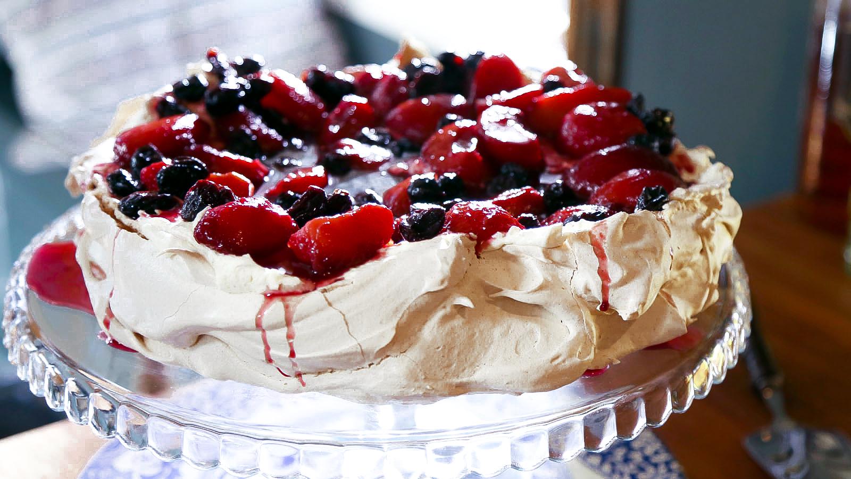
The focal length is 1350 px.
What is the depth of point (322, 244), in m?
0.526
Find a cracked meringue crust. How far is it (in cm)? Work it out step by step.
Pixel: (408, 297)
Opposite edges: (92, 302), (715, 291)
Apparent span = √((715 - 92)² + (302 - 291)²) = 623 px
Actual span ≈ 24.8 cm
Depth = focal length · actual span / apparent span = 1350 · 24.8 / 623 = 53.7 cm
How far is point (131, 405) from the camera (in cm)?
54.2
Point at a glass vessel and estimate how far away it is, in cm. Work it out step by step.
Pixel: (344, 424)
Opposite edges: (18, 373), (723, 378)
Apparent span = √((723 - 18)² + (378 - 373)²) = 705 px
Actual span ≈ 28.2 cm
Depth = focal length · actual span / apparent span = 1350 · 28.2 / 705 = 54.0 cm
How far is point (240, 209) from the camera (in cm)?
53.8
